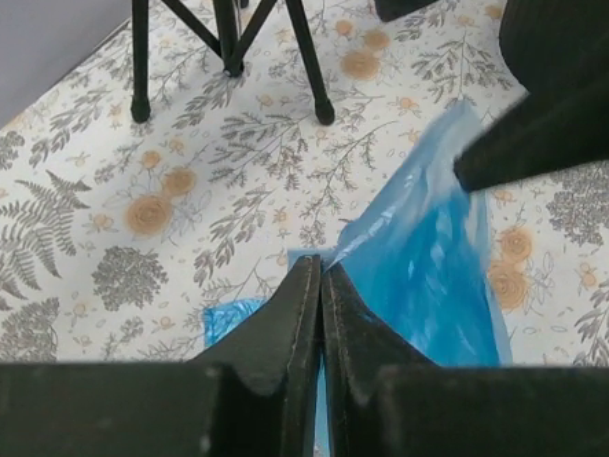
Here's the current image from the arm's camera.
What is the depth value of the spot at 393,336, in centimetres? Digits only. 9.1
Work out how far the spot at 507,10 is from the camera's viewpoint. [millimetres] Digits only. 531
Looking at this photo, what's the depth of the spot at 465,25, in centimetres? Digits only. 58.1
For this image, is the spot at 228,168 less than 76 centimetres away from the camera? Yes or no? Yes.
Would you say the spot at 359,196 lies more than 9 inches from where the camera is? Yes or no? Yes.
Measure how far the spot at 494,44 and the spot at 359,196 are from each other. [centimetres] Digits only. 24.3
